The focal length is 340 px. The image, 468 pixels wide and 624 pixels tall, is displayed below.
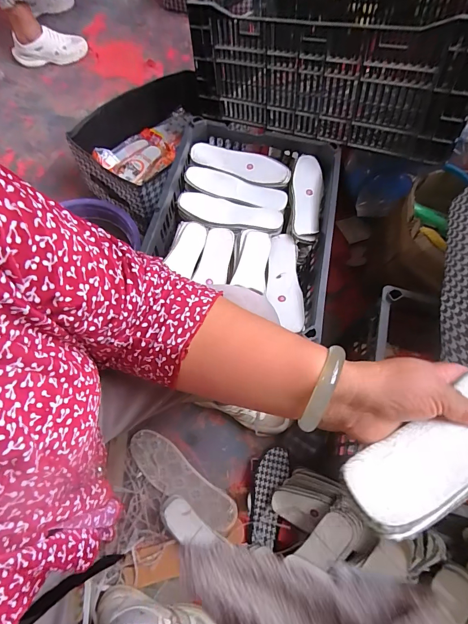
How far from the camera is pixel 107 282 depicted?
260 millimetres

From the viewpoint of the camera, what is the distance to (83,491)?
27.6 centimetres

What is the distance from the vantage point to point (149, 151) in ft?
3.33

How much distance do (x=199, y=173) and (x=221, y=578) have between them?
0.74 m

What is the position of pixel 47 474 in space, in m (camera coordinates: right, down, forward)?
(-0.130, 0.112, 0.231)

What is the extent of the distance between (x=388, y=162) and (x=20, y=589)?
95.7 centimetres

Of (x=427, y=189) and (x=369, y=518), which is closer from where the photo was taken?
(x=369, y=518)

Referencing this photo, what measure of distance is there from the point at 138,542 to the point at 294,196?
786mm

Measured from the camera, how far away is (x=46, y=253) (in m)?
0.21

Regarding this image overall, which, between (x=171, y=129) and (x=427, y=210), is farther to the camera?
(x=171, y=129)

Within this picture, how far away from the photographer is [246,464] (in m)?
0.74

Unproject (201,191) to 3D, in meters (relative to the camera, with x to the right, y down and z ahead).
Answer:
(-0.076, -0.272, 0.761)

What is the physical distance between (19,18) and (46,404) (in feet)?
5.33

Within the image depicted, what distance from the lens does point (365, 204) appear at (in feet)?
2.78

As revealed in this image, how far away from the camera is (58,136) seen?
3.982ft

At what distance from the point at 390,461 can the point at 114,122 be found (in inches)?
43.20

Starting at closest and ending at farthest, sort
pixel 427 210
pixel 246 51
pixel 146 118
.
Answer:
pixel 246 51
pixel 427 210
pixel 146 118

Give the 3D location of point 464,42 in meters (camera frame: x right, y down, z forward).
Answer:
(0.356, -0.419, 0.541)

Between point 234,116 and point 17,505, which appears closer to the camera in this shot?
point 17,505

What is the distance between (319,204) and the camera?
2.464 feet

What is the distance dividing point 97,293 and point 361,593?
27.4 centimetres

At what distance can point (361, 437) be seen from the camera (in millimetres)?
275

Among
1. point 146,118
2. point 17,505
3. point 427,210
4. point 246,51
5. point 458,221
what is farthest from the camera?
point 146,118
